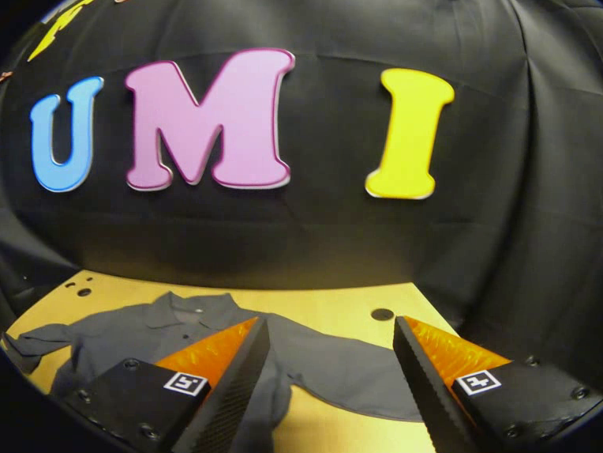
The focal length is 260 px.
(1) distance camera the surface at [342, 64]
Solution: 306 millimetres, roughly.
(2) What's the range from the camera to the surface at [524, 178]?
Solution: Close to 420 millimetres.
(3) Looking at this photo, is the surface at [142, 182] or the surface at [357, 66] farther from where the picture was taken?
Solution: The surface at [142, 182] is the more distant one.
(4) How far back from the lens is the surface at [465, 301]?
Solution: About 570 millimetres from the camera.
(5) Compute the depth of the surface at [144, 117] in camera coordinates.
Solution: I'd say 307 millimetres.
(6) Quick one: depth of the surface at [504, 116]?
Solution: Estimated at 365 millimetres.
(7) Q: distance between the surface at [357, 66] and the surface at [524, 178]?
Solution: I'd say 488 millimetres.
